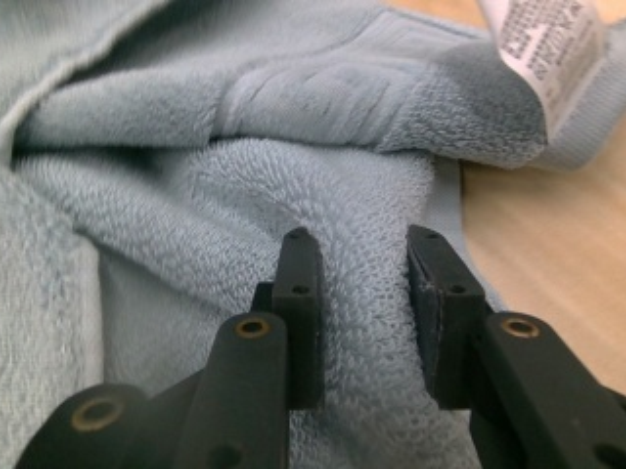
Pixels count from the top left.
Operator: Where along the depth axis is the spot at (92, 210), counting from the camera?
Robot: That's 11.7 centimeters.
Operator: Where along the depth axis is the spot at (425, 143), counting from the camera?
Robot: That's 11.6 centimeters.
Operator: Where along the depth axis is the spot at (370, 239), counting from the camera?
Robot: That's 9.2 centimeters.
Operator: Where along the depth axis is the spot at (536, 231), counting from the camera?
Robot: That's 14.2 centimeters.
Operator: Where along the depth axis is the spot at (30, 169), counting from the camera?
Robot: That's 13.4 centimeters.
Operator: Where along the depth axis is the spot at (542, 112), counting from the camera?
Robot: That's 9.7 centimeters.
